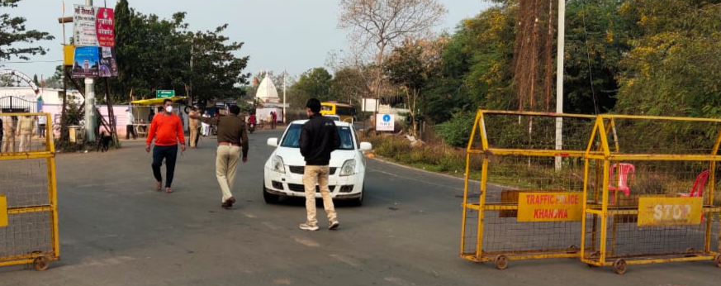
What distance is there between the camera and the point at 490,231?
979cm

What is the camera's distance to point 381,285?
21.1 ft

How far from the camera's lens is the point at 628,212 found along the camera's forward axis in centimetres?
730

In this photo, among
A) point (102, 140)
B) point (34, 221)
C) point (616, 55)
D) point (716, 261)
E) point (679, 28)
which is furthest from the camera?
point (616, 55)

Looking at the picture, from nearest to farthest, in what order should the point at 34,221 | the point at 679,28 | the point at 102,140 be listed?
the point at 34,221 < the point at 679,28 < the point at 102,140

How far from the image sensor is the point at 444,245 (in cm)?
851

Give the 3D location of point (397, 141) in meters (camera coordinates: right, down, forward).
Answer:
(1.42, -0.05, 26.94)

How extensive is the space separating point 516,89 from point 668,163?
18.4 metres

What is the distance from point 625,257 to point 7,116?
646 centimetres

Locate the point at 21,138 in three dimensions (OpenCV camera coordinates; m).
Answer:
(-3.62, -0.05, 7.33)

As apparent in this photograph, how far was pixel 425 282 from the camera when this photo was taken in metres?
6.62

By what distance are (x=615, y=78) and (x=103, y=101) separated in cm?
3065

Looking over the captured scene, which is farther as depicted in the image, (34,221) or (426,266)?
(34,221)

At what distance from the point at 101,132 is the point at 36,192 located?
14383 mm

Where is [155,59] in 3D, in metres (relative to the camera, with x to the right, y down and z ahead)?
(-14.33, -5.86, 48.32)

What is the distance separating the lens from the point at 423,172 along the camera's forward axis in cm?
2072

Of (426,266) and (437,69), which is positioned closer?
(426,266)

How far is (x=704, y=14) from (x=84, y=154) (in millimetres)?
19304

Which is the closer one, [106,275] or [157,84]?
[106,275]

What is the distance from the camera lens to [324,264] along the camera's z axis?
23.7 ft

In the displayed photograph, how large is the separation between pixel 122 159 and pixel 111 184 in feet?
22.9

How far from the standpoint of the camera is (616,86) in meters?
35.7

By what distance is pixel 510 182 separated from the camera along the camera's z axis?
13.0m
